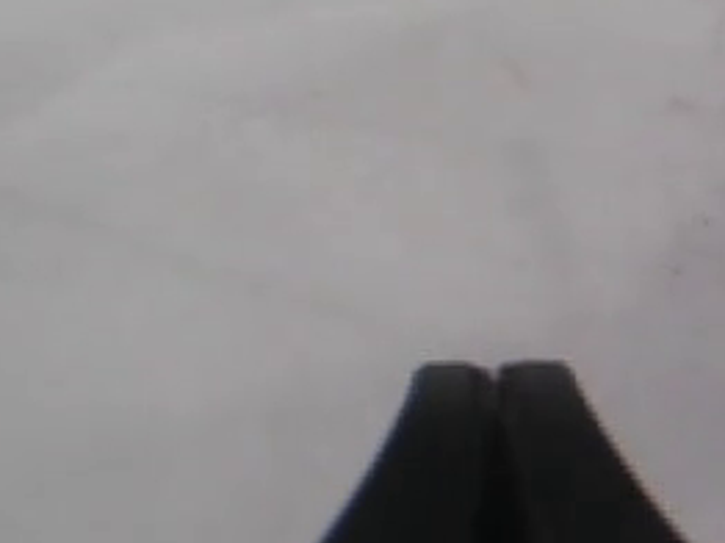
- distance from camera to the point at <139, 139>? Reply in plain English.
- The point at <139, 139> lies at roughly 34.2cm from the camera.
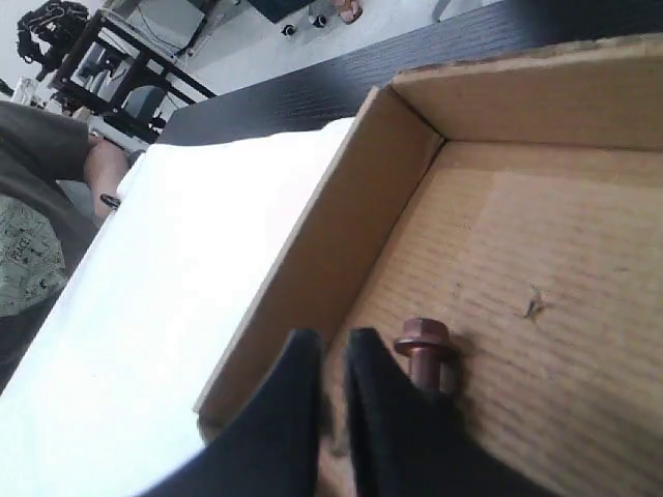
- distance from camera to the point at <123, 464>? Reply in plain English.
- The point at <123, 464> lies at roughly 29.8cm from the camera.
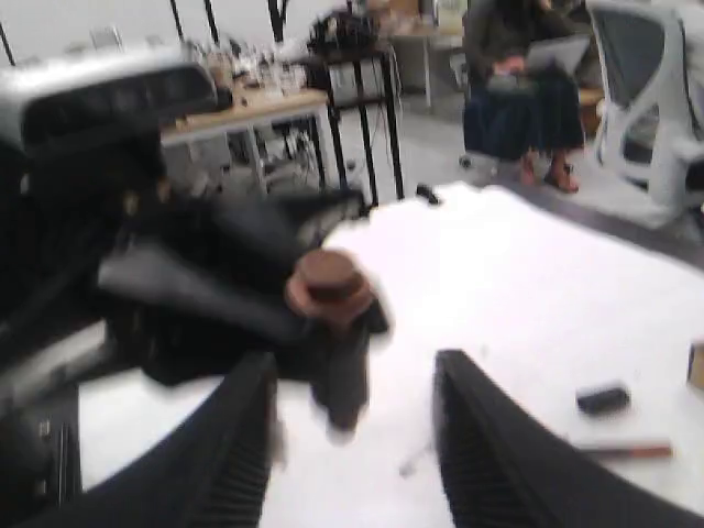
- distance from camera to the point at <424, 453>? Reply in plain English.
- The point at <424, 453> lies at roughly 39.7cm from the camera.
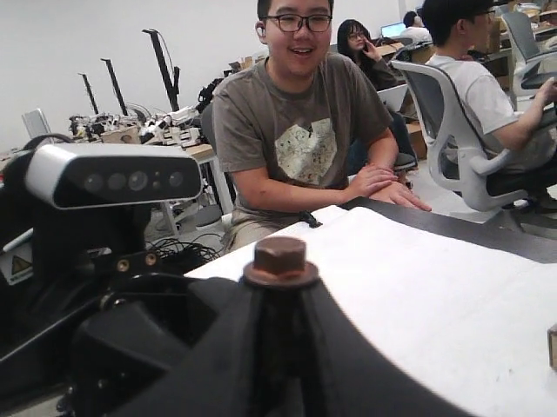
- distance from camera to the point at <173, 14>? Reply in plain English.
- The point at <173, 14> lies at roughly 482.4cm from the camera.
